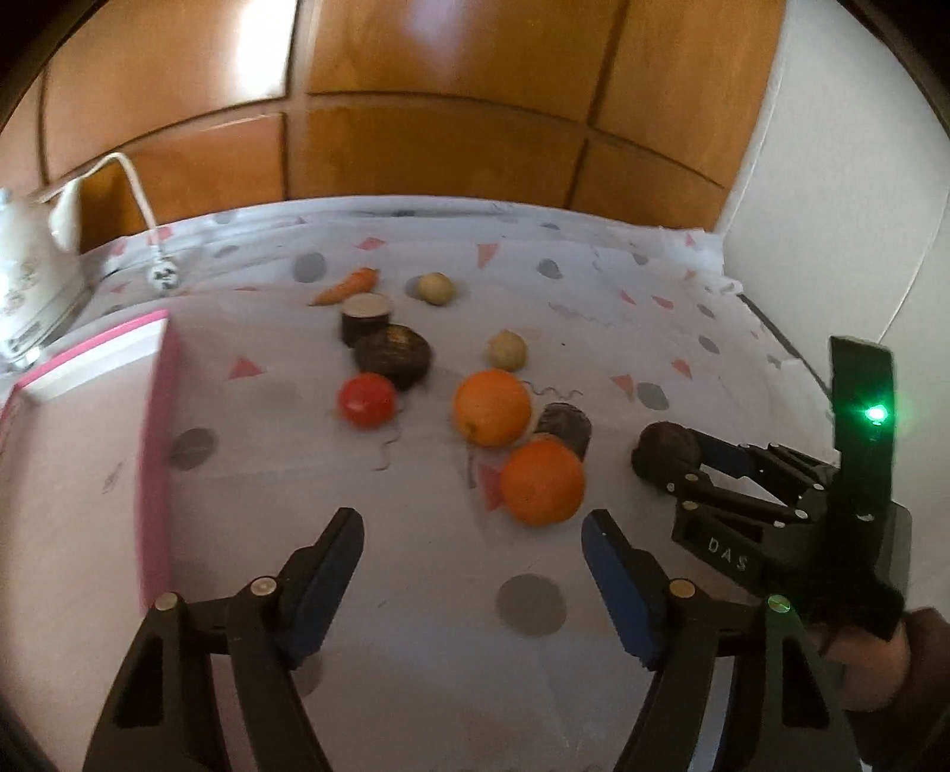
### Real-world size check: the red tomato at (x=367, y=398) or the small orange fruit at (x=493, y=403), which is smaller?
the red tomato

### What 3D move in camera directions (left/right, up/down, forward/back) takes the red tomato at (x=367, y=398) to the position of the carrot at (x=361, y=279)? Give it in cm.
3 cm left / 10 cm up / 8 cm forward

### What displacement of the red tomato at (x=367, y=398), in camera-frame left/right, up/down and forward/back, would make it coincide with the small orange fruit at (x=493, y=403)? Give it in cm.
6 cm right / 0 cm down / 0 cm back

